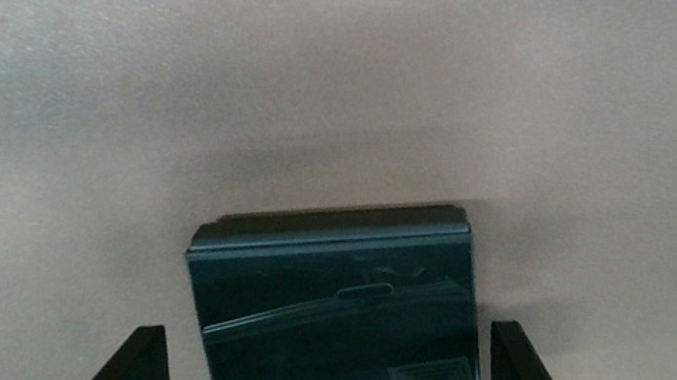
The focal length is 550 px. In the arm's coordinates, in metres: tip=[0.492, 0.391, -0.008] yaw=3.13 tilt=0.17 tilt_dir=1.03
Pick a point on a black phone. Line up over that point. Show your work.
Black phone: pixel (336, 346)
Going straight down, the gripper lands at: (329, 333)
Offset right in the image ≈ 0.006 m
Offset up in the image ≈ 0.015 m, after correcting for the viewing angle (in raw pixels, the point is below the landing spot)
Image right, in the arm's axes = (cos(yaw), sin(yaw)) = (cos(3.13), sin(3.13)) = (-1.000, 0.012)
Image up, in the arm's axes = (-sin(yaw), cos(yaw)) = (-0.012, -1.000)
Move = offset right · image right + offset up · image up = 0.006 · (-1.000, 0.012) + 0.015 · (-0.012, -1.000) = (-0.006, -0.015) m
Target = tip + move = (0.492, 0.391) + (-0.006, -0.015) = (0.486, 0.376) m
Distance to move = √((-0.006)² + (-0.015)²) = 0.016 m
Lined up already (within 0.02 m)? 0.016 < 0.02, so yes
